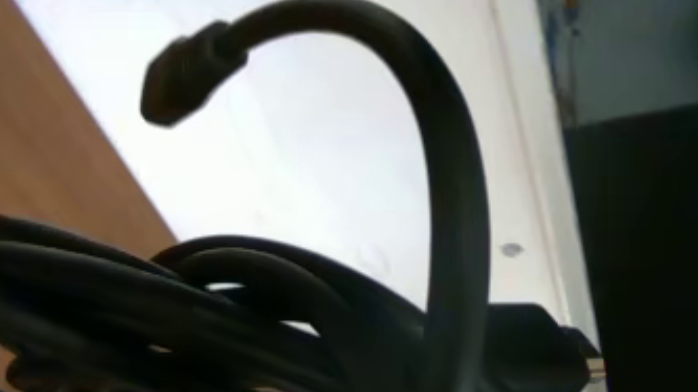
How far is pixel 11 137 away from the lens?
55.0 cm

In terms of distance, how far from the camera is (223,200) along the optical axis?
0.672m

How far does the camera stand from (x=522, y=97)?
20.88 inches

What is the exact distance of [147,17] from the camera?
21.89 inches

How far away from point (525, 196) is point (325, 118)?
7.32 inches

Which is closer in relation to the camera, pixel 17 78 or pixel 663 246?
pixel 17 78

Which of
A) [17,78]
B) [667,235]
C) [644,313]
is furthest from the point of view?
[644,313]

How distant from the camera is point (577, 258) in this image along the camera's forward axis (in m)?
0.661

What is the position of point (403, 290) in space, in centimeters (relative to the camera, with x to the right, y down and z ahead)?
(5.8, 9.8, 70.5)

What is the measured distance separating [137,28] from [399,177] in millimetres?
244

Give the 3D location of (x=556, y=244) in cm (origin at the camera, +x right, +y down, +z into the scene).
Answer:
(19.7, 4.6, 62.6)

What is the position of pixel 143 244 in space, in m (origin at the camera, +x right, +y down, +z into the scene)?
(-0.193, 0.047, 0.674)

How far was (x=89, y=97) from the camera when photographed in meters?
0.622

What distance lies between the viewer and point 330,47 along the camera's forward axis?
0.537 meters

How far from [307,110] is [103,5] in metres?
0.174

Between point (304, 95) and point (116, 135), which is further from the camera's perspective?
point (116, 135)

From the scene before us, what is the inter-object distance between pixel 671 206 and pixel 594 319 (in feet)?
0.499

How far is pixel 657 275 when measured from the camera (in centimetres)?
71.4

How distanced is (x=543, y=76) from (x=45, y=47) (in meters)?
0.406

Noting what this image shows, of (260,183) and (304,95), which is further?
(260,183)

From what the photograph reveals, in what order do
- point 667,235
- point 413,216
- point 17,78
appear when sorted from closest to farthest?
point 17,78 → point 413,216 → point 667,235

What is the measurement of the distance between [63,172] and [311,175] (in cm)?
20.3

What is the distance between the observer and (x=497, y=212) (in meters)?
0.610
